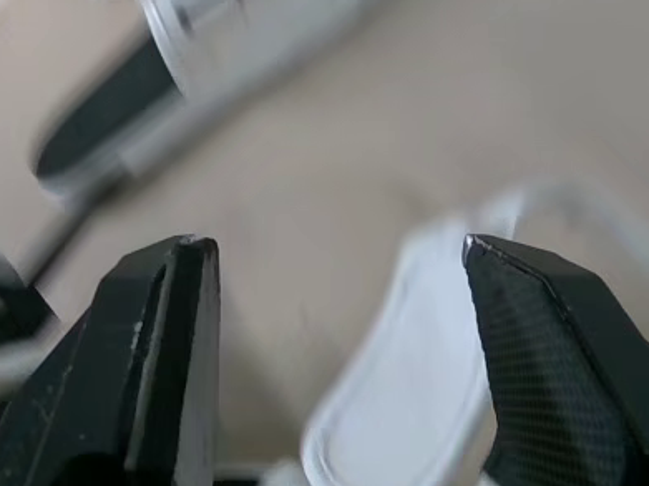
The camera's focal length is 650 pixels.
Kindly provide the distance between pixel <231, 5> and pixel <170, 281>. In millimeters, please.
260 millimeters

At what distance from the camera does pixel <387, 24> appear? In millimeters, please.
313 millimeters

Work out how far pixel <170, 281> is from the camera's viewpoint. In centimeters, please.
7.7 centimeters

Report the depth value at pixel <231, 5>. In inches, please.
12.1 inches

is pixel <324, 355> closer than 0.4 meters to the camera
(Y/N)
Y

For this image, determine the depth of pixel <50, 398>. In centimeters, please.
6.3 centimeters

